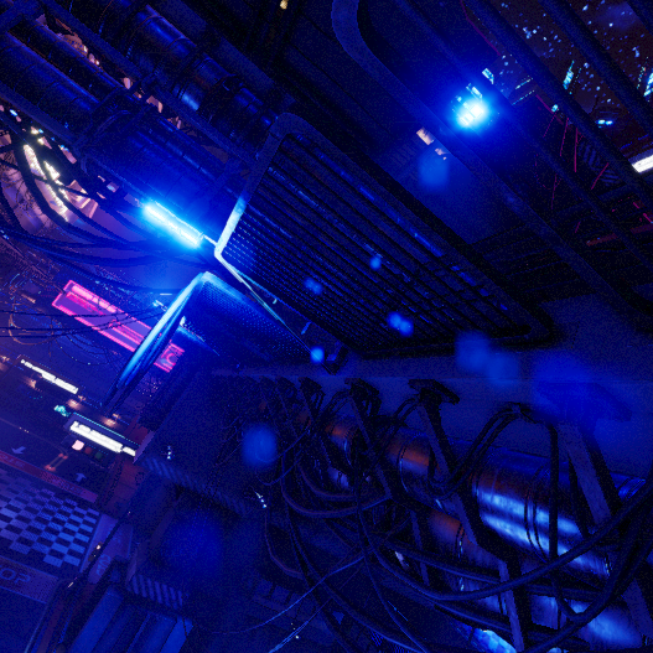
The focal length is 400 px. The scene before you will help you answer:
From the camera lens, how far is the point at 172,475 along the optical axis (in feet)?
63.0

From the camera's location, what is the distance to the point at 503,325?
316 cm

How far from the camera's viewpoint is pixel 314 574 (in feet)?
21.8

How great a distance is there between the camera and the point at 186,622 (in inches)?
739

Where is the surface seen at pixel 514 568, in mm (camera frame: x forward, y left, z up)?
(3882, -1837, -2325)

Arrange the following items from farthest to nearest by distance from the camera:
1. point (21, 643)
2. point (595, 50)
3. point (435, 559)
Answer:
point (21, 643)
point (435, 559)
point (595, 50)

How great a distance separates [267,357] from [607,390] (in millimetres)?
7722

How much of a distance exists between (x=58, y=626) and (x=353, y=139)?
23.0m

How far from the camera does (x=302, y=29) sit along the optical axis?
29.1 feet

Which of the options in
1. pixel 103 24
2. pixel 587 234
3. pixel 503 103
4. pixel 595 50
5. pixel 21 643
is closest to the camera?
pixel 595 50

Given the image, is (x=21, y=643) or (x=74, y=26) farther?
(x=21, y=643)

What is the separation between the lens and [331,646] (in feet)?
68.9

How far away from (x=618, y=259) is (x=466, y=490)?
954 centimetres

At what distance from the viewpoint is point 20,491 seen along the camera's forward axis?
99.4 feet

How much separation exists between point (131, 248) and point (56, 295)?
3134 cm

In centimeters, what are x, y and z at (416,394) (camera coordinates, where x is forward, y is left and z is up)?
(456, -106, -77)

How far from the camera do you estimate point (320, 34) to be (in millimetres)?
8776

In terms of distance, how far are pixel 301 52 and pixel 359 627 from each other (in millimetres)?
24920

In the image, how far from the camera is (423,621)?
25.5m

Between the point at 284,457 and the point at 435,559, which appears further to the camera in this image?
the point at 284,457

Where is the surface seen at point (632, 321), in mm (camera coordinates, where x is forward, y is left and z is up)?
(2039, -1655, 30)

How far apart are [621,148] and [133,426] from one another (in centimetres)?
6462

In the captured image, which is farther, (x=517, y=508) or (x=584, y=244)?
(x=517, y=508)
